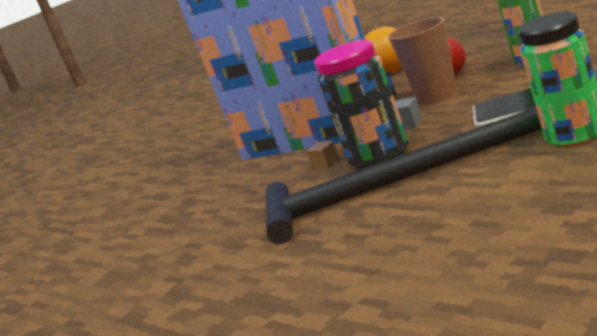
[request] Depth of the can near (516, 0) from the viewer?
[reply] Approximately 105.5 cm.
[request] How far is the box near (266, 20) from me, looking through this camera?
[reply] Around 104.4 cm.
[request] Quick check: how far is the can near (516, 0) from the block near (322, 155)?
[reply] Close to 32.0 cm.
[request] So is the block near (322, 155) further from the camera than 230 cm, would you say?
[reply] nope
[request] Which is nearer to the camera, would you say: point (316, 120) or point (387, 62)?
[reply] Point (316, 120), by the look of it.
